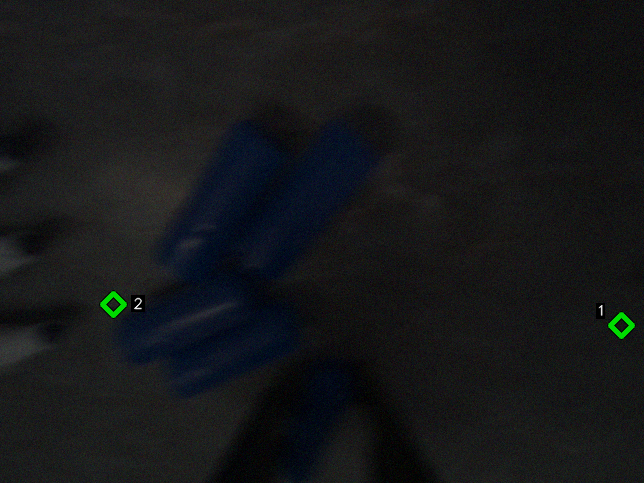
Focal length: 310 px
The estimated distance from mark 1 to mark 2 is 14 cm.
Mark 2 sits 9 cm from the camera.
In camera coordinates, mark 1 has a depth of 8 cm.
